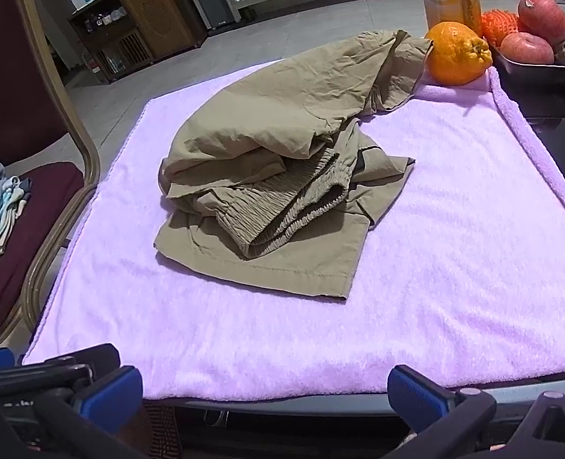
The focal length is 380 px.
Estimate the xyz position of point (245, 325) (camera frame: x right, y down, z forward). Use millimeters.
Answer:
(-32, 84, 328)

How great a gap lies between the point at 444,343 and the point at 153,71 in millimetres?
2437

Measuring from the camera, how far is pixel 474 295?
0.911 feet

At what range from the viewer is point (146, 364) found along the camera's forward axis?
32.6 cm

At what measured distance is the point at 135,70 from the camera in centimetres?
235.3

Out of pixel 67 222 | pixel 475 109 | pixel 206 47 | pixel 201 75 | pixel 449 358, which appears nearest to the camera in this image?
pixel 449 358

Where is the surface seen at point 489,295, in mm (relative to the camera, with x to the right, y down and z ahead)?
(167, 48, 273)

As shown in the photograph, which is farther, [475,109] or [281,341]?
[475,109]

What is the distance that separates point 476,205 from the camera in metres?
0.336

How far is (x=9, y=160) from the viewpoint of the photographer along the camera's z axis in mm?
680

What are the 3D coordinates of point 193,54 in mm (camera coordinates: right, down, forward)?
(-531, -1095, 2147)

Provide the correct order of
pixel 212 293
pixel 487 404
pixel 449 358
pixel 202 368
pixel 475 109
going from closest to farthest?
1. pixel 487 404
2. pixel 449 358
3. pixel 202 368
4. pixel 212 293
5. pixel 475 109

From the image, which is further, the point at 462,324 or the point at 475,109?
the point at 475,109

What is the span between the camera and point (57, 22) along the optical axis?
2.653 m

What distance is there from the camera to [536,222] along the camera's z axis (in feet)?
0.988

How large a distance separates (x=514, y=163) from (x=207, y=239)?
1.129 feet

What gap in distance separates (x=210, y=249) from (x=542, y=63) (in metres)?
0.503

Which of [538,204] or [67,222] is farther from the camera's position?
[67,222]

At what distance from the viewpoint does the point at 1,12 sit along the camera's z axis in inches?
18.54

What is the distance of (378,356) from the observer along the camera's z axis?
0.272 meters

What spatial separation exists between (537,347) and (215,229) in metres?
0.330

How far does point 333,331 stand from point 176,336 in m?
0.149

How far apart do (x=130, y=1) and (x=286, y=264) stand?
2348 mm
